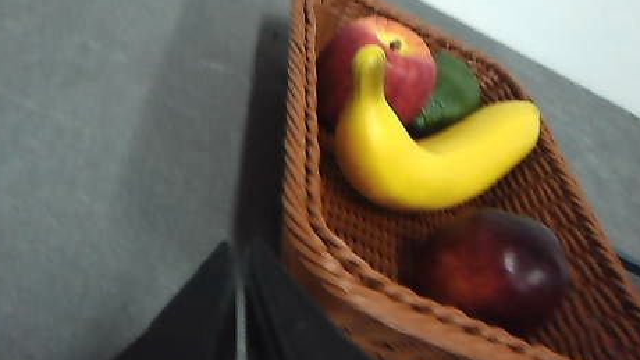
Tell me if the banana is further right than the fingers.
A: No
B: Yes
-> B: Yes
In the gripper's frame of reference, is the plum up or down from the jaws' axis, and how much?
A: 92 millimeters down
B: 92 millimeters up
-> A: 92 millimeters down
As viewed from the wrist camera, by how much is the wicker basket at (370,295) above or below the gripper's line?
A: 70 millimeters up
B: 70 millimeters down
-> B: 70 millimeters down
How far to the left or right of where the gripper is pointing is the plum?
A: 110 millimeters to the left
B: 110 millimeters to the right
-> B: 110 millimeters to the right
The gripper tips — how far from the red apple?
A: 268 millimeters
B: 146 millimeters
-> A: 268 millimeters
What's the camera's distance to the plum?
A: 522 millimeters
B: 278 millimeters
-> B: 278 millimeters
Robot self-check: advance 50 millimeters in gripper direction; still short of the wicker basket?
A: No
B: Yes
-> B: Yes
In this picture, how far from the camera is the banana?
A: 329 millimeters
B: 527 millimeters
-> A: 329 millimeters
